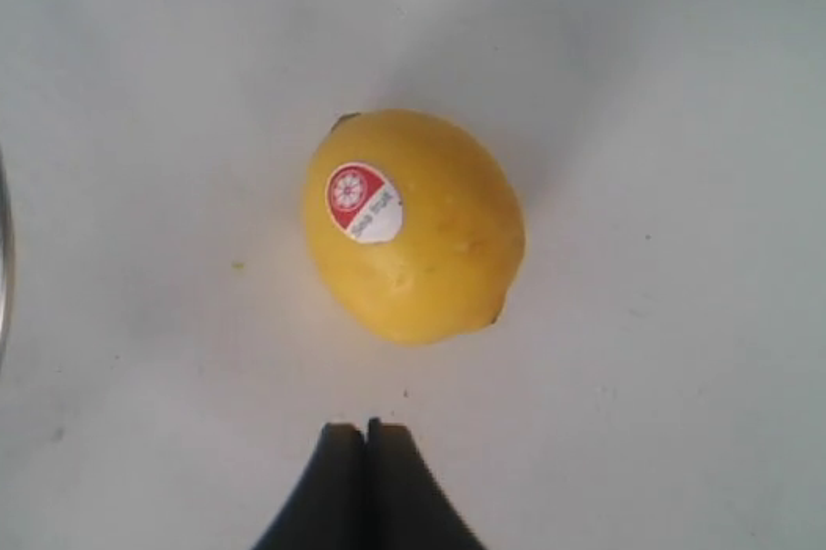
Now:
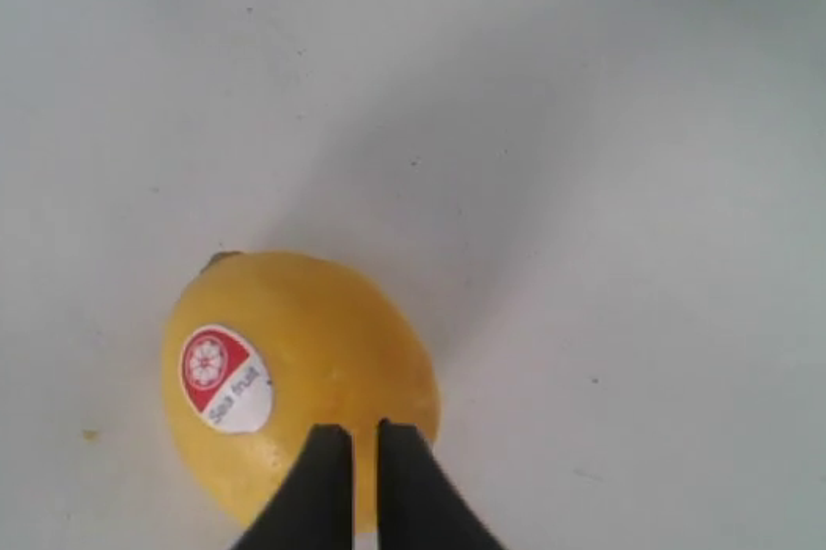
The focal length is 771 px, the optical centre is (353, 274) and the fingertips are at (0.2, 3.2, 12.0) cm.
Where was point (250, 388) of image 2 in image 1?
[385, 208]
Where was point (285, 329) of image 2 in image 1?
[411, 163]
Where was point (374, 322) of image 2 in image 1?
[478, 163]
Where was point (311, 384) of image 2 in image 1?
[431, 206]
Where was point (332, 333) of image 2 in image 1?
[447, 168]
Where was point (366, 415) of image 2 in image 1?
[472, 233]
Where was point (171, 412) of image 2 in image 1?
[314, 237]
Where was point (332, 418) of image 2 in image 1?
[447, 232]
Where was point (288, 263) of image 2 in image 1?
[409, 116]
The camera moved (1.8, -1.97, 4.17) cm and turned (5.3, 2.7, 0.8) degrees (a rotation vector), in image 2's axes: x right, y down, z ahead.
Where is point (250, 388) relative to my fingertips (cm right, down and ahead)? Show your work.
Match in image 1: (385, 208)
Lens distortion: small
Without the rotation = (385, 208) rotated by (-5.3, -2.7, -0.8) degrees = (348, 279)
Disparity in y = 279 - 388 = -109 px
Pixels from centre = 279 - 274 = 5 px
Depth = (focal length * move down - pixels from centre * move ahead) / disparity = (771 * (-1.97) - 5 * 4.17) / (-109) = (-1518.87 - 20.85) / (-109) = -1539.72 / (-109) = 14.1 cm
Right of the camera = (x - centre x) * depth / focal length = (250 - 353) * 14.1 / 771 = -1.9 cm
Down from the camera = (y - centre y) * depth / focal length = (388 - 274) * 14.1 / 771 = 2.1 cm
From the fingertips = (right, down, depth) - fingertips = (-1.9, 2.1, 14.1) - (0.2, 3.2, 12.0) = (-2.1, -1.1, 2.1) cm
Is that point where the fingertips would close? no
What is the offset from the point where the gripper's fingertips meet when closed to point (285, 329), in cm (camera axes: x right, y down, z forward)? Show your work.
Match in image 1: (411, 163)
Lens distortion: small
Without the rotation = (411, 163) rotated by (-5.3, -2.7, -0.8) degrees = (373, 235)
Disparity in y = 235 - 329 = -94 px
Pixels from centre = 235 - 274 = -39 px
Depth = (focal length * move down - pixels from centre * move ahead) / disparity = (771 * (-1.97) - (-39) * 4.17) / (-94) = (-1518.87 - (-162.63)) / (-94) = -1356.24 / (-94) = 14.4 cm
Right of the camera = (x - centre x) * depth / focal length = (285 - 353) * 14.4 / 771 = -1.3 cm
Down from the camera = (y - centre y) * depth / focal length = (329 - 274) * 14.4 / 771 = 1.0 cm
From the fingertips = (right, down, depth) - fingertips = (-1.3, 1.0, 14.4) - (0.2, 3.2, 12.0) = (-1.5, -2.2, 2.4) cm
Is that point where the fingertips would close? no
